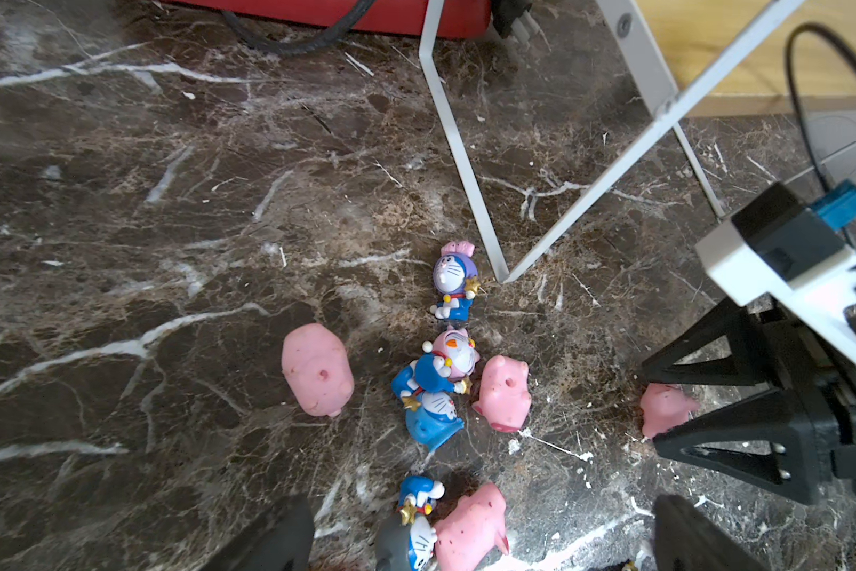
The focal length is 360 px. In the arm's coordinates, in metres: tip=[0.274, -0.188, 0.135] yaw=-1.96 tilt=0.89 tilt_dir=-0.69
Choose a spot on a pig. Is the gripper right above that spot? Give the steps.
Pig: pixel (471, 532)
Spot straight below the gripper: (409, 483)
Error right in the image ≈ 0.032 m
Error up in the image ≈ -0.022 m
Image right, in the arm's axes = (cos(yaw), sin(yaw)) = (cos(-1.96), sin(-1.96)) = (-0.379, -0.925)
Image up, in the arm's axes = (-sin(yaw), cos(yaw)) = (0.925, -0.379)
Move = error right × image right + error up × image up = 0.032 × (-0.379, -0.925) + (-0.022) × (0.925, -0.379) = (-0.032, -0.021) m
Target = tip + move = (0.274, -0.188) + (-0.032, -0.021) = (0.242, -0.209) m
Length of the move = √((-0.032)² + (-0.021)²) = 0.038 m
Lined up (within 0.02 m)? 0.038 ≥ 0.02, so no
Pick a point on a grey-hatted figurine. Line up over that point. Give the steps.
Grey-hatted figurine: pixel (407, 546)
Spot straight below the gripper: (409, 483)
Error right in the image ≈ -0.002 m
Error up in the image ≈ -0.025 m
Image right, in the arm's axes = (cos(yaw), sin(yaw)) = (cos(-1.96), sin(-1.96)) = (-0.379, -0.925)
Image up, in the arm's axes = (-sin(yaw), cos(yaw)) = (0.925, -0.379)
Move = error right × image right + error up × image up = -0.002 × (-0.379, -0.925) + (-0.025) × (0.925, -0.379) = (-0.022, 0.011) m
Target = tip + move = (0.274, -0.188) + (-0.022, 0.011) = (0.252, -0.177) m
Length of the move = √((-0.022)² + 0.011²) = 0.025 m
Lined up already (within 0.02 m)? 0.025 ≥ 0.02, so no
